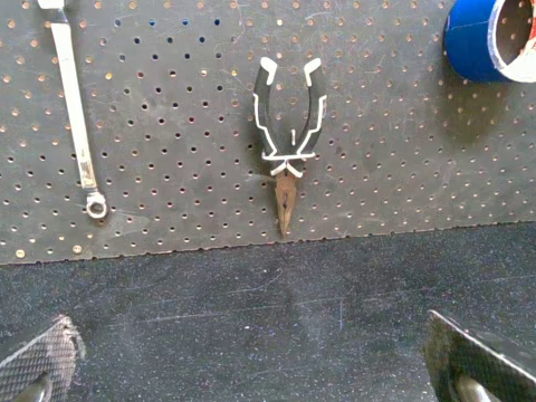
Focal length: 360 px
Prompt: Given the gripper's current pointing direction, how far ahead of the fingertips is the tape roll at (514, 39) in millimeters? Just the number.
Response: 308

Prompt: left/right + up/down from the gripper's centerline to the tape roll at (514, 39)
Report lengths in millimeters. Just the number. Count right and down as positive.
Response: [+233, -60]

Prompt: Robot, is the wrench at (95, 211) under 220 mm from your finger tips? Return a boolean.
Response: false

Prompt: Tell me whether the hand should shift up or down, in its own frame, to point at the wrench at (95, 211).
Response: down

